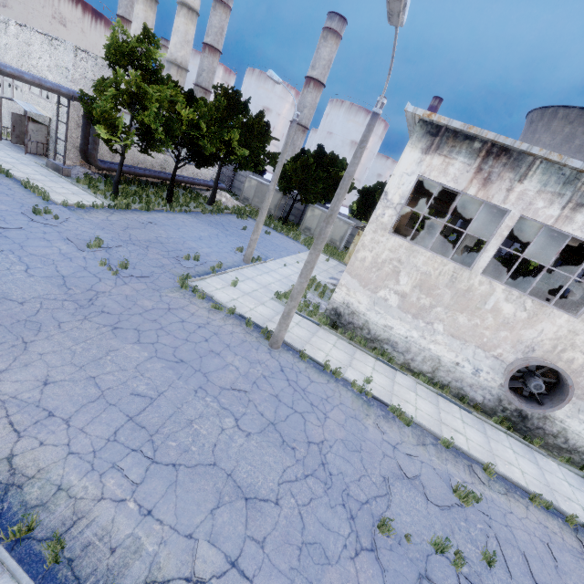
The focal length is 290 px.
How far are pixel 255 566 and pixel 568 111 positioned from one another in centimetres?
10707

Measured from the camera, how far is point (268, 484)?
6625 mm

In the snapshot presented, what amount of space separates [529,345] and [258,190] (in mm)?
31228

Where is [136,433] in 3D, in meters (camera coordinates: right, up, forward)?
(-3.46, -3.15, 6.49)

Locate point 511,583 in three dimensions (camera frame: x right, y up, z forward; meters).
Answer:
(5.00, -6.64, 6.65)

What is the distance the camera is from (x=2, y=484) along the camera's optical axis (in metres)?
4.90

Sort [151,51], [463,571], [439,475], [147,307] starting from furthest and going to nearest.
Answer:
[151,51], [147,307], [439,475], [463,571]

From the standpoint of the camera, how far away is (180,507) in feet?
18.3

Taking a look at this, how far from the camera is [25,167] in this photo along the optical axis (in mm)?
18766

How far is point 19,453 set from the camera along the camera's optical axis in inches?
211

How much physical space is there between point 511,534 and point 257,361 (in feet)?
28.3

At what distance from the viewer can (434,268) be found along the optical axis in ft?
41.7

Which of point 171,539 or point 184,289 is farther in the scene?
point 184,289

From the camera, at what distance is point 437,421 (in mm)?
11320

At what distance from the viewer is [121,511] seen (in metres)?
5.19

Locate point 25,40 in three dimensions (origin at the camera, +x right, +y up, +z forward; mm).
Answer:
(-18867, 17770, 20641)

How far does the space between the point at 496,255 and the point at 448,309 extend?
82199 millimetres

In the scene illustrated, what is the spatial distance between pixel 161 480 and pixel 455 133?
1450cm

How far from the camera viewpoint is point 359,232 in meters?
26.7

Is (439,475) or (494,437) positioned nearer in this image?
(439,475)

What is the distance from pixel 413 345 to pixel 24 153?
29.1m

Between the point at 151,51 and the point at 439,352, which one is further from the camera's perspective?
the point at 151,51

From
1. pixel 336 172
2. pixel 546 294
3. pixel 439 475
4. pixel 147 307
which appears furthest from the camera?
pixel 336 172
